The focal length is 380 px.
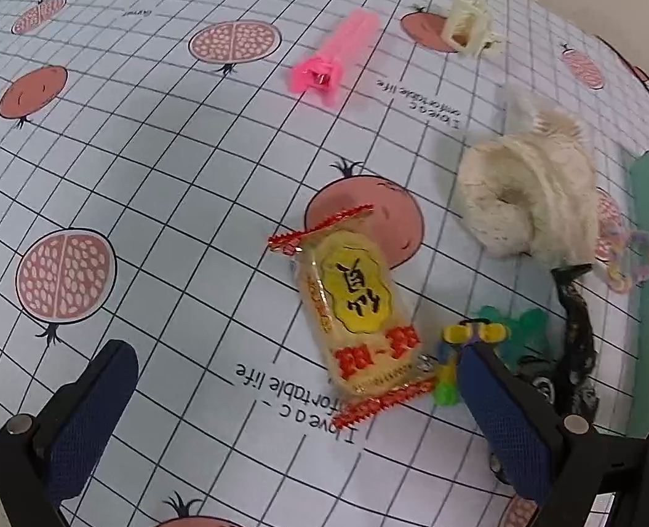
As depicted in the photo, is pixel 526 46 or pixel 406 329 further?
pixel 526 46

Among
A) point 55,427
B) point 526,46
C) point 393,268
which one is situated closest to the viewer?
point 55,427

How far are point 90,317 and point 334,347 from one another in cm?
13.3

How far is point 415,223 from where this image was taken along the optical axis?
220 mm

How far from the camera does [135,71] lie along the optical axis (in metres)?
0.237

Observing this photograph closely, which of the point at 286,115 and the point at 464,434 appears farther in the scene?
the point at 286,115

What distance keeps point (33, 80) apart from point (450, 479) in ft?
1.393

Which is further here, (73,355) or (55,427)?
(73,355)

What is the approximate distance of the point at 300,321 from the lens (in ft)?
0.633

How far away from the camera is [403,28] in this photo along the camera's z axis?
285 millimetres

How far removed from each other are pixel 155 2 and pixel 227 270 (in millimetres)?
282

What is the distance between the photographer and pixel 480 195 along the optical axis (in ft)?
0.692

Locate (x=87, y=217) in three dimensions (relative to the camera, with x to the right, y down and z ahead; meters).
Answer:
(-0.144, -0.026, 0.195)

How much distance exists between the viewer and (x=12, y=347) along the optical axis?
0.163 meters

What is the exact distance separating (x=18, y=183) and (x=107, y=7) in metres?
0.211

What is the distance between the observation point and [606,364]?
20.5 centimetres

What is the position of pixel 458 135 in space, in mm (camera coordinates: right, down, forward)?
(98, -90, 248)

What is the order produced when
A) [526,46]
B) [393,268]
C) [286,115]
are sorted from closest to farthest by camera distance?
1. [393,268]
2. [286,115]
3. [526,46]

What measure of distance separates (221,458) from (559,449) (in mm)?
154

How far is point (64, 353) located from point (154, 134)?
14.9 centimetres

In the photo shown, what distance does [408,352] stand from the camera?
0.169 m

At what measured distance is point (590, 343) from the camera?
0.171 m

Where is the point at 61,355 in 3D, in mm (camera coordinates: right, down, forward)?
(-143, 54, 168)
